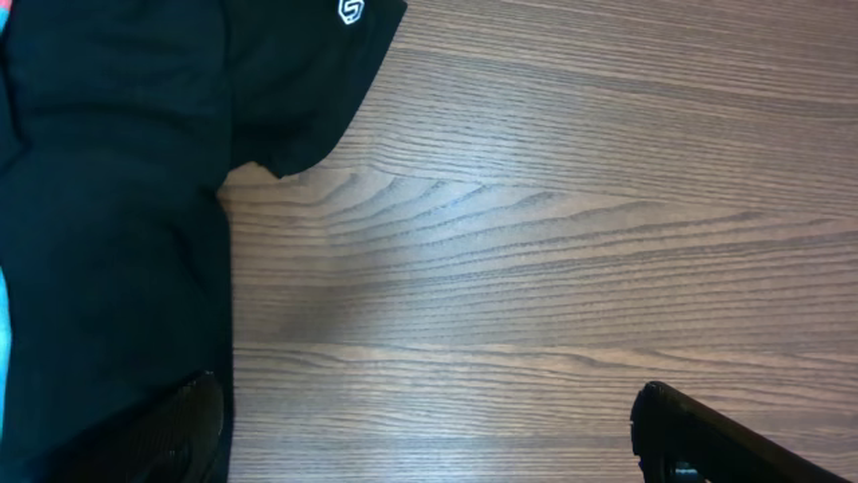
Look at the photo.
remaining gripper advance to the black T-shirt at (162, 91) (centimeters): 19.8
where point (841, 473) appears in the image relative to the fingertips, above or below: below
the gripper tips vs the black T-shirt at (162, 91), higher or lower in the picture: lower
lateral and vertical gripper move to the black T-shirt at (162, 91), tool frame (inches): left 6.3, up 1.6
